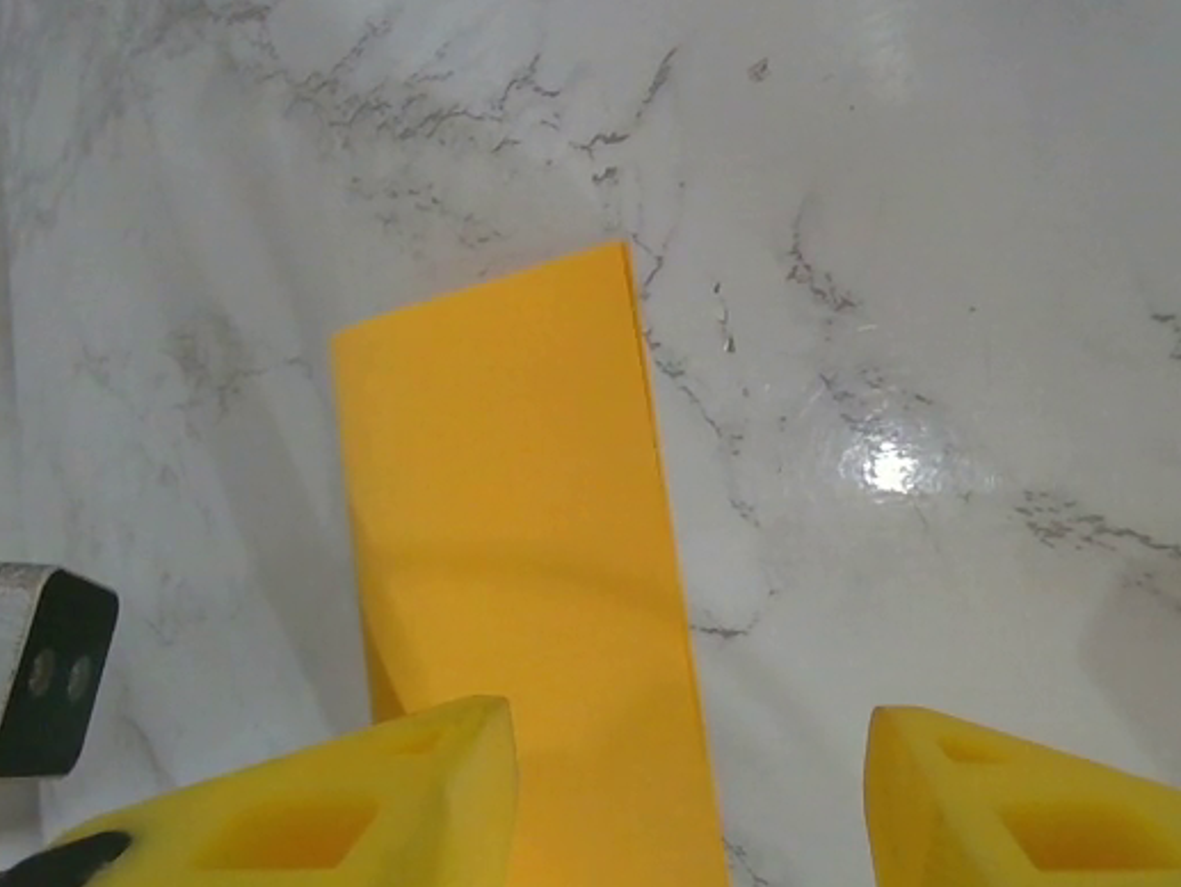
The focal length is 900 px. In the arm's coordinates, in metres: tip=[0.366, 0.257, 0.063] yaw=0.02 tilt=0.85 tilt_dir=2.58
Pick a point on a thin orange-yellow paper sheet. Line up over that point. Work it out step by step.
Thin orange-yellow paper sheet: pixel (508, 494)
Going straight down, the gripper lands at: (932, 652)
Gap right in the image ≈ -0.101 m
Gap up in the image ≈ 0.015 m
Image right, in the arm's axes = (cos(yaw), sin(yaw)) = (cos(0.02), sin(0.02)) = (1.000, 0.020)
Image up, in the arm's axes = (-sin(yaw), cos(yaw)) = (-0.020, 1.000)
Move = gap right × image right + gap up × image up = -0.101 × (1.000, 0.020) + 0.015 × (-0.020, 1.000) = (-0.101, 0.013) m
New position = tip + move = (0.366, 0.257) + (-0.101, 0.013) = (0.265, 0.270) m
Length of the move = √((-0.101)² + 0.013²) = 0.102 m
Lined up already (within 0.02 m)? 0.102 ≥ 0.02, so no
